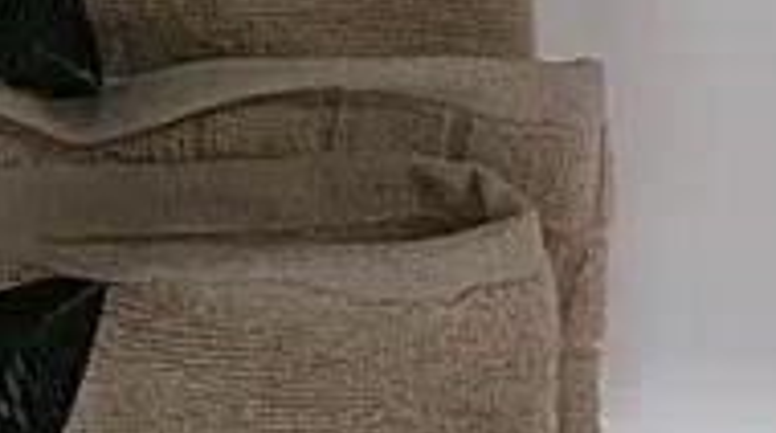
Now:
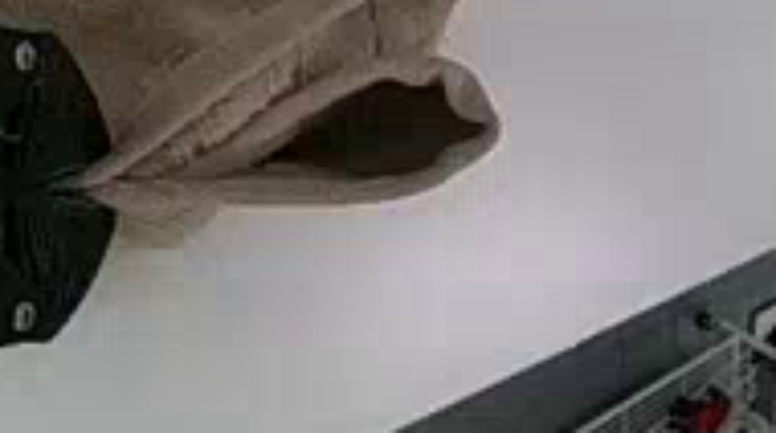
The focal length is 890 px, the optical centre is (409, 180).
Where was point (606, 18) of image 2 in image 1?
out of view
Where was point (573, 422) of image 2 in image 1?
out of view
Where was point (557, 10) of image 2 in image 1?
out of view
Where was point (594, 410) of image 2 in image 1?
out of view
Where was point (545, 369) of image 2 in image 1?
out of view
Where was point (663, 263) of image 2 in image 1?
out of view
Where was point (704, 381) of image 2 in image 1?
out of view
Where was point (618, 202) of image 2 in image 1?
out of view
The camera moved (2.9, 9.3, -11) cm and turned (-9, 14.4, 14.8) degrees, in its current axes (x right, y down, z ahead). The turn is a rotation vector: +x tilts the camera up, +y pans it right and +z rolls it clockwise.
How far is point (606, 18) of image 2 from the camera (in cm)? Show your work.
Same point in image 1: out of view, so can't triangulate
Depth ≈ 48.1 cm
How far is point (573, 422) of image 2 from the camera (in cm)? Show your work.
Same point in image 1: out of view, so can't triangulate
Depth ≈ 183.9 cm
